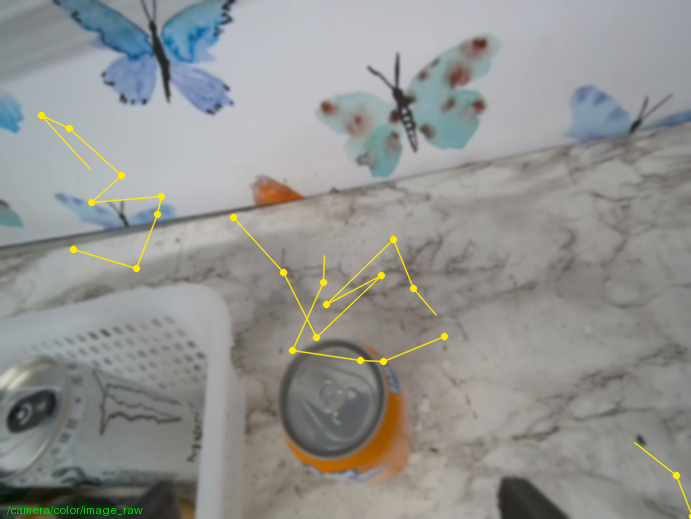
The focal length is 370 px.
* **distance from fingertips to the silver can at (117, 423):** 14.8 centimeters.
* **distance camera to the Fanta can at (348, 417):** 17.3 centimeters.
